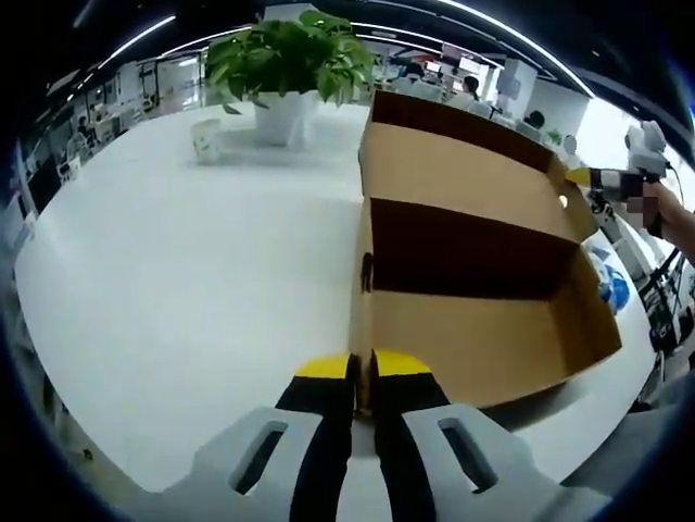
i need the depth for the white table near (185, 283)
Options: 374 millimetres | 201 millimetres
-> 201 millimetres
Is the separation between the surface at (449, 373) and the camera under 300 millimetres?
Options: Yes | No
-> Yes
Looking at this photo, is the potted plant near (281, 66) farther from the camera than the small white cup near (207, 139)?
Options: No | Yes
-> No
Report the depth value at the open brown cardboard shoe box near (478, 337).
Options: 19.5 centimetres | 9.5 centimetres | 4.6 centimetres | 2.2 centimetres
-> 19.5 centimetres
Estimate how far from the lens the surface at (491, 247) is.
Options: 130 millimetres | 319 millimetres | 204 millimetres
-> 204 millimetres
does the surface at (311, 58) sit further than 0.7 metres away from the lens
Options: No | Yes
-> No
